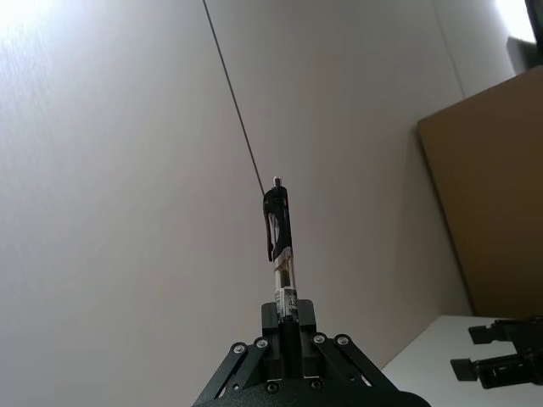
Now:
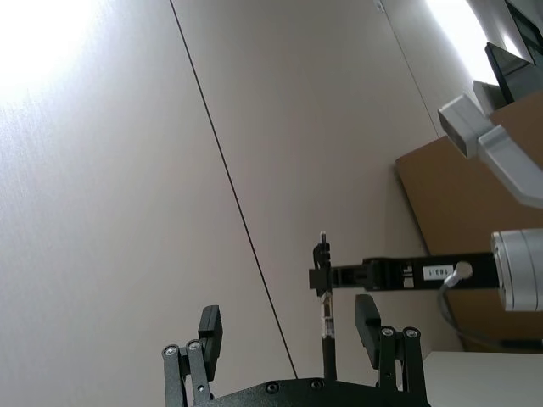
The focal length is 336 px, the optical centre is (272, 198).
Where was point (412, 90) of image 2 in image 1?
[441, 46]
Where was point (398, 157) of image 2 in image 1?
[420, 118]
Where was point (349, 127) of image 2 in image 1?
[371, 84]
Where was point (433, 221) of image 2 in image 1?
[452, 186]
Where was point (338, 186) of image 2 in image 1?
[356, 145]
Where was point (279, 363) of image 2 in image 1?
hidden
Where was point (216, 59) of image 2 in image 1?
out of view
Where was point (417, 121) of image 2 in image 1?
[443, 80]
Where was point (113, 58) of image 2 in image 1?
out of view
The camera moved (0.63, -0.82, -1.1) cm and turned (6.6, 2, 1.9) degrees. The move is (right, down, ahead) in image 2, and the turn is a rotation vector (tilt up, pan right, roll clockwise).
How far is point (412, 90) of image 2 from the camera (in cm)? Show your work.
In image 1: (441, 46)
Lens distortion: small
With the camera's turn undone = (441, 46) rotated by (-6.6, -2, -1.9) degrees = (415, 88)
Disparity in x = 415 - 412 = 3 px, too small to triangulate
Depth ≈ 124.5 cm
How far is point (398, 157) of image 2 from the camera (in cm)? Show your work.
In image 1: (420, 118)
Lens distortion: small
With the camera's turn undone = (420, 118) rotated by (-6.6, -2, -1.9) degrees = (401, 154)
Disparity in x = 401 - 398 = 3 px, too small to triangulate
Depth ≈ 102.5 cm
